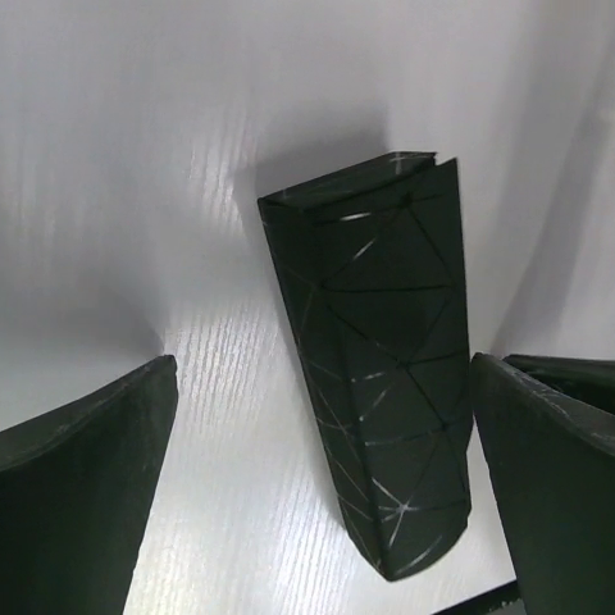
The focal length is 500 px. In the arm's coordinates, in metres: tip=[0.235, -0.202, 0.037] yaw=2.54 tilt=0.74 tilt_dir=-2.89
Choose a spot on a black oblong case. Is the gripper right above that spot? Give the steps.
Black oblong case: at (381, 370)
Spot straight below the gripper: (286, 344)
Error right in the image ≈ 0.022 m
Error up in the image ≈ -0.006 m
Image right, in the arm's axes = (cos(yaw), sin(yaw)) = (cos(2.54), sin(2.54)) = (-0.824, 0.566)
Image up, in the arm's axes = (-sin(yaw), cos(yaw)) = (-0.566, -0.824)
Move = error right × image right + error up × image up = 0.022 × (-0.824, 0.566) + (-0.006) × (-0.566, -0.824) = (-0.015, 0.017) m
Target = tip + move = (0.235, -0.202) + (-0.015, 0.017) = (0.220, -0.185) m
Length of the move = √((-0.015)² + 0.017²) = 0.023 m
Lined up (within 0.02 m)? 0.023 ≥ 0.02, so no
